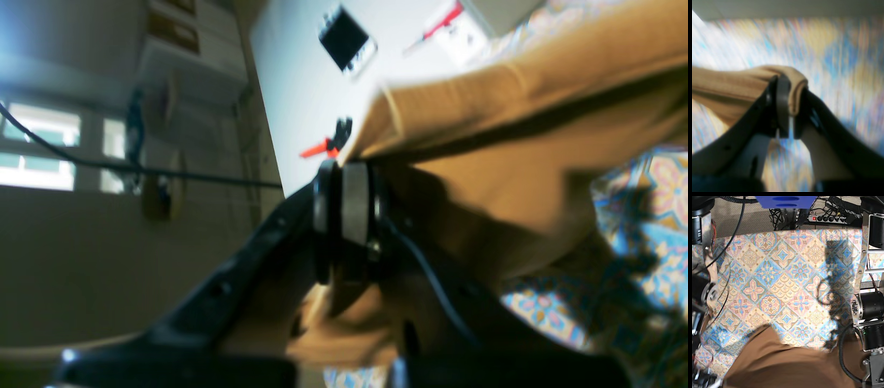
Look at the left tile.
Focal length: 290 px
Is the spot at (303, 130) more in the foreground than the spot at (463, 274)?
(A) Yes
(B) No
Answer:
(B) No
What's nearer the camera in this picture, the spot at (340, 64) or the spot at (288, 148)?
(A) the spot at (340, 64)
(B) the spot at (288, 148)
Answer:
(A) the spot at (340, 64)
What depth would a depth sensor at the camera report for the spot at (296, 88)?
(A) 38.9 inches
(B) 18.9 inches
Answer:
(A) 38.9 inches
